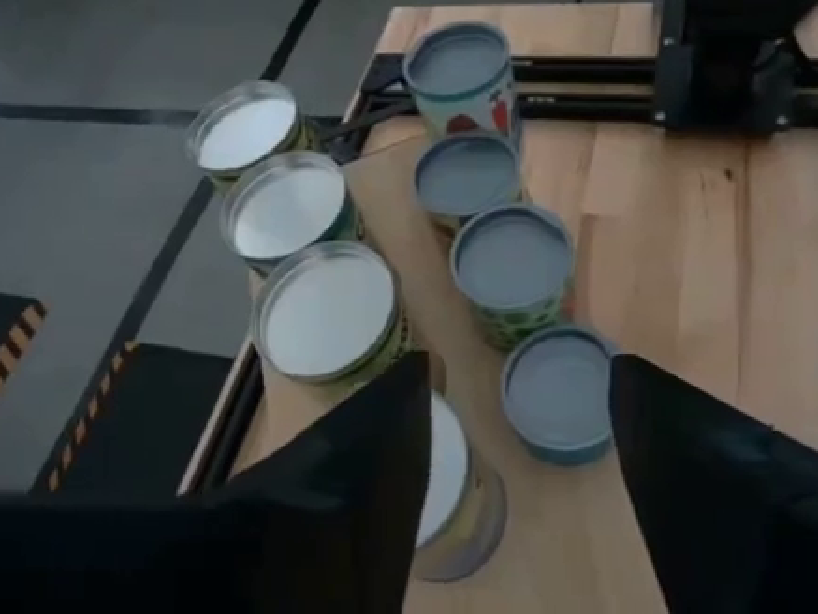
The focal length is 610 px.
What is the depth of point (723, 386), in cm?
46.0
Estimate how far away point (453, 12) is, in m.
0.75
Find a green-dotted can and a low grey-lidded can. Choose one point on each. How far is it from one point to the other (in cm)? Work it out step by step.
Green-dotted can: at (251, 126), depth ≈ 34.1 cm
Low grey-lidded can: at (513, 246), depth ≈ 31.9 cm
Gap across the image ≈ 16.2 cm
Depth gap = 34.1 − 31.9 = 2.2 cm
Straight-line distance = √(gap across the image² + depth gap²) = √(16.2² + 2.2²) = 16.3 cm
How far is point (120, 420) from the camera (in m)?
1.54
